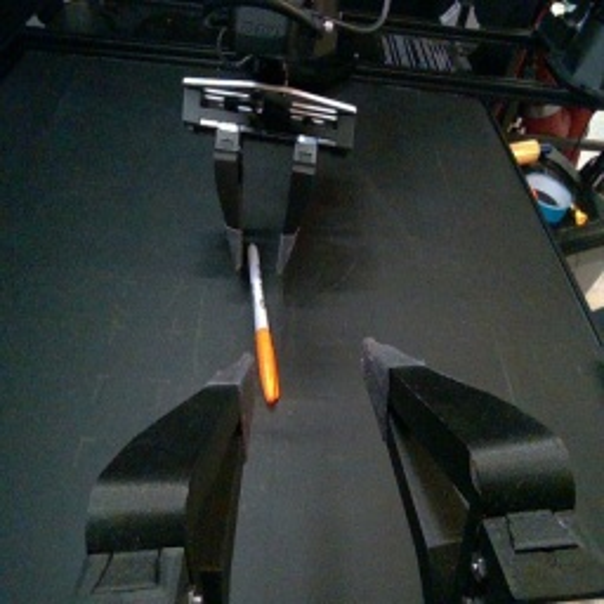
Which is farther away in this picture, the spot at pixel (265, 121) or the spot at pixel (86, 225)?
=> the spot at pixel (86, 225)
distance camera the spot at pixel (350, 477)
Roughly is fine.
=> ~28 cm
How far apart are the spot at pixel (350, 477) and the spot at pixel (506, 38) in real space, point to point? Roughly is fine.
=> ~68 cm
